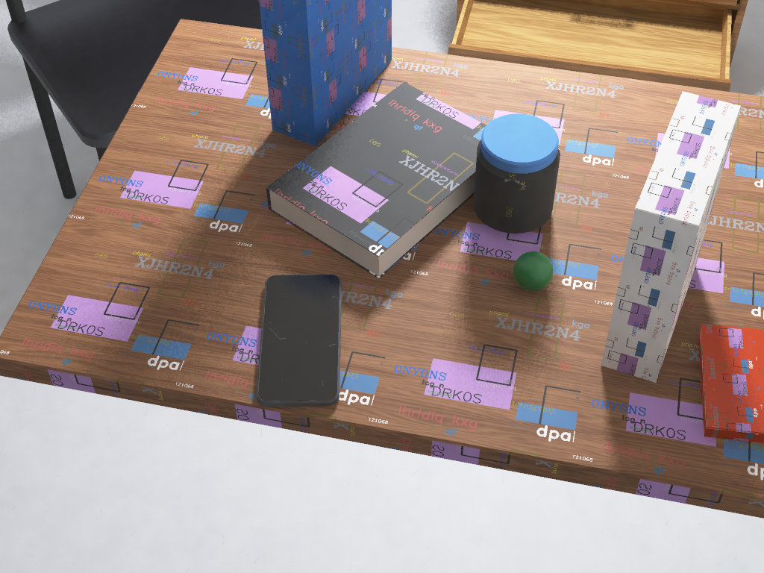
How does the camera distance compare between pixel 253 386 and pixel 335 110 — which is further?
pixel 335 110

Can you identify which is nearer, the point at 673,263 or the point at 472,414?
the point at 673,263

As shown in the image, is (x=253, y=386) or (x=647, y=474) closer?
(x=647, y=474)

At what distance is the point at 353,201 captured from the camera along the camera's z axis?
1213 millimetres

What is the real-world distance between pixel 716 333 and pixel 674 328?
4.0 cm

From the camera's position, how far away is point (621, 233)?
4.025 feet

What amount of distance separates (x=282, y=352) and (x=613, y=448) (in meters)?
0.321

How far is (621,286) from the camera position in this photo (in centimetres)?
102.5

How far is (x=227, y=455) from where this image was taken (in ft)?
6.895

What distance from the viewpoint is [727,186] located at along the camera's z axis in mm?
1272

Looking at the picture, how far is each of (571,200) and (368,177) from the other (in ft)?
0.724

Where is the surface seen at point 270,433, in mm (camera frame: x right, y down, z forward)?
(-203, 267, 2133)

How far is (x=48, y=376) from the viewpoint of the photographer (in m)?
1.126

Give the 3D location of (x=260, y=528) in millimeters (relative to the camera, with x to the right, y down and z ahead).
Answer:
(-208, 415, 2003)

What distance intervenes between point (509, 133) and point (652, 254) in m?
0.255

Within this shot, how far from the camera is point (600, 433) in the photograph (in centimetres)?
106.1

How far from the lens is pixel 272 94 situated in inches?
51.05
